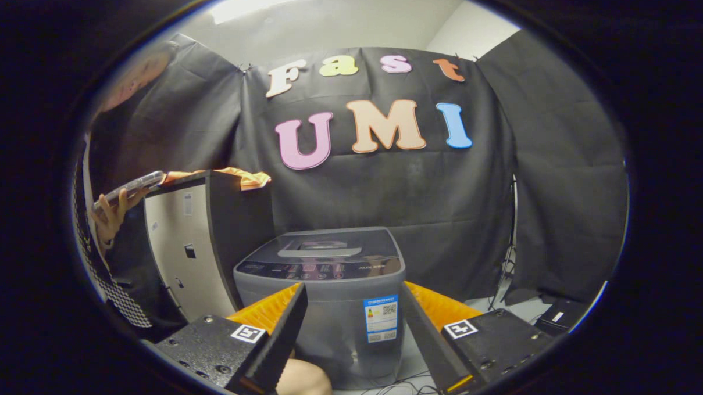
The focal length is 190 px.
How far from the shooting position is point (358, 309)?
1.155ft

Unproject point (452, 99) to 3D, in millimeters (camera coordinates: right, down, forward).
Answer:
(572, -662, 849)

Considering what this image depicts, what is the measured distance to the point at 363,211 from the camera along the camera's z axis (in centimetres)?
88.8

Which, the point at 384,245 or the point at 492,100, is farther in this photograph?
the point at 492,100

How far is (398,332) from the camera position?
36.6cm

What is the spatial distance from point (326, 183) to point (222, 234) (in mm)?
568

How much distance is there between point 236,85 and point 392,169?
115.2 cm

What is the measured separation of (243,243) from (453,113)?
3.866 ft

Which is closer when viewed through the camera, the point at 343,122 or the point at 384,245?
the point at 384,245

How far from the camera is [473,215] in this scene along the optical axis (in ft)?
2.87

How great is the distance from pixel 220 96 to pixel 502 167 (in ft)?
5.83

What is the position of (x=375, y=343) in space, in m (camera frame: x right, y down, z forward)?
(0.063, 0.445, 0.359)

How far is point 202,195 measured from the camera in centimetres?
34.7

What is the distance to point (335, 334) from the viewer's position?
35.2cm

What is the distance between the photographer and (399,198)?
88.1 cm

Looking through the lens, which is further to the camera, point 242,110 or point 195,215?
point 242,110

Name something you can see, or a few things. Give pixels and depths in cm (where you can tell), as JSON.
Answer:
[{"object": "small grey washing machine", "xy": [327, 305], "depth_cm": 35.0}, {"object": "taller pale cabinet", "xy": [182, 253]}, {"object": "label", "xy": [380, 318], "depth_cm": 35.8}, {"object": "phone", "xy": [129, 189]}, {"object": "orange garment", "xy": [246, 178], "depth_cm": 49.6}, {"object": "control panel", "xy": [321, 270], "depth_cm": 41.1}]

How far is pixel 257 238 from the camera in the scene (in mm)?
567
